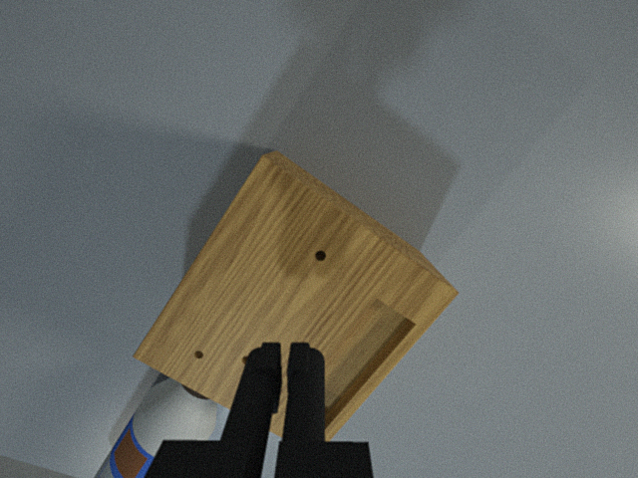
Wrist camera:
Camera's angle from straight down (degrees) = 16
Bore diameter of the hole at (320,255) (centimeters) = 0.5
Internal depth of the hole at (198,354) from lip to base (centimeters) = 0.3
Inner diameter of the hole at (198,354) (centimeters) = 0.5
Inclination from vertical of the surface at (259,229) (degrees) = 90
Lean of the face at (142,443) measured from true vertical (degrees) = 63
